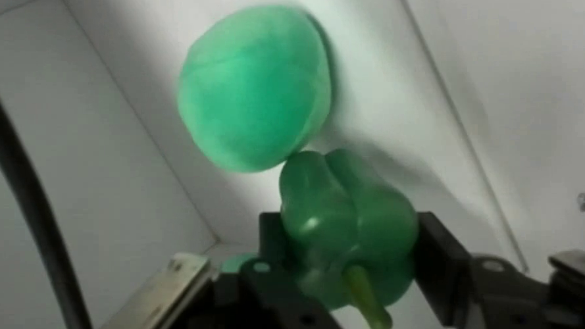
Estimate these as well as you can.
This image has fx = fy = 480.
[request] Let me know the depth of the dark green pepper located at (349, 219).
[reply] Roughly 0.146 metres from the viewpoint.
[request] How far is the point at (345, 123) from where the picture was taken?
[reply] The point at (345, 123) sits about 0.219 metres away.
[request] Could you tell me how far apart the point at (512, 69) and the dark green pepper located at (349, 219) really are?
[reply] Around 0.094 metres.
